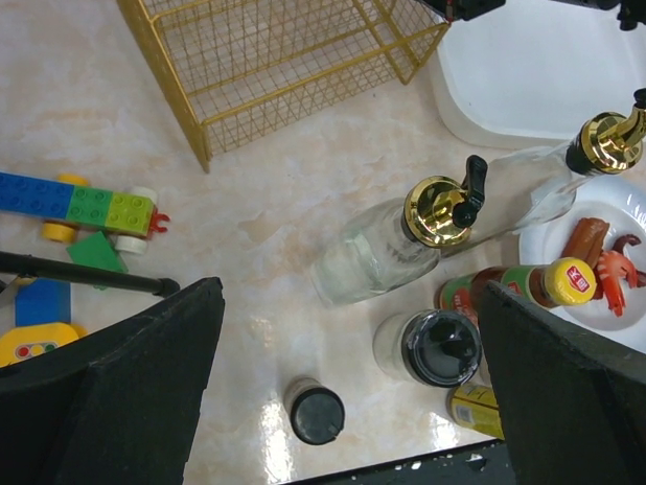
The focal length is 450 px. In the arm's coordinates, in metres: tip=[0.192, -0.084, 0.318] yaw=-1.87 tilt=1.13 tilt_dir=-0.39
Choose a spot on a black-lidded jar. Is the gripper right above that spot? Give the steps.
Black-lidded jar: pixel (312, 403)
Where the gripper would land: (283, 332)
Gap right in the picture ≈ 0.017 m
Gap up in the picture ≈ -0.055 m
Picture right, in the arm's axes = (cos(yaw), sin(yaw)) = (cos(-1.87), sin(-1.87)) = (-0.295, -0.956)
Picture up, in the arm's axes = (-sin(yaw), cos(yaw)) = (0.956, -0.295)
Move = gap right × picture right + gap up × picture up = 0.017 × (-0.295, -0.956) + (-0.055) × (0.956, -0.295) = (-0.058, 0.000) m
Target = tip + move = (0.192, -0.084) + (-0.058, 0.000) = (0.134, -0.084) m
Distance to move = √((-0.058)² + 0.000²) = 0.058 m
Lined up (within 0.02 m)? 0.058 ≥ 0.02, so no
